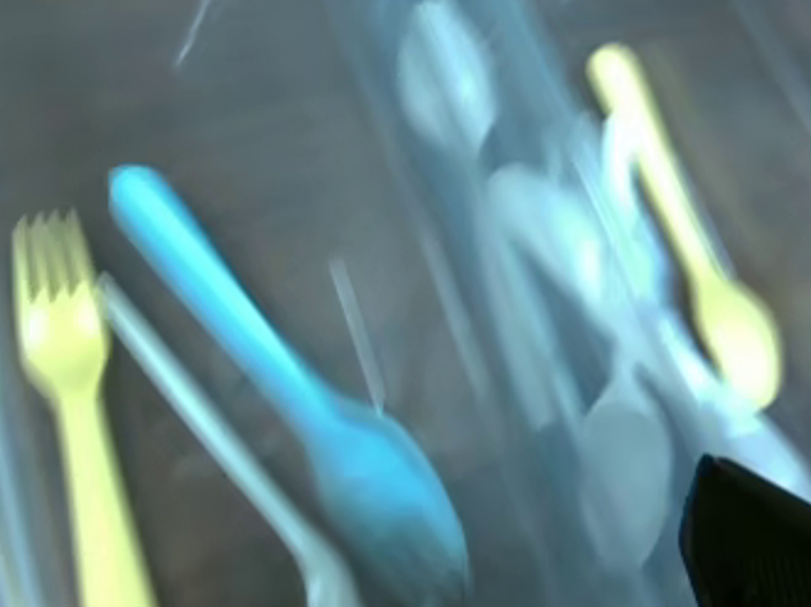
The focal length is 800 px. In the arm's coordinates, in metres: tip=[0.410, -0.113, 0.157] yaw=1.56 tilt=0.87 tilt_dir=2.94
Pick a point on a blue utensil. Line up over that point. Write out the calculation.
Blue utensil: pixel (256, 345)
Going straight down, the gripper lands at: (184, 526)
Error right in the image ~ 0.020 m
Error up in the image ~ 0.058 m
Image right, in the arm's axes = (cos(yaw), sin(yaw)) = (cos(1.56), sin(1.56)) = (0.011, 1.000)
Image up, in the arm's axes = (-sin(yaw), cos(yaw)) = (-1.000, 0.011)
Move = error right * image right + error up * image up = 0.020 * (0.011, 1.000) + 0.058 * (-1.000, 0.011) = (-0.058, 0.021) m
New position = tip + move = (0.410, -0.113) + (-0.058, 0.021) = (0.352, -0.092) m
Distance to move = sqrt((-0.058)**2 + 0.021**2) = 0.062 m
Lined up already (within 0.02 m)? 0.062 >= 0.02, so no
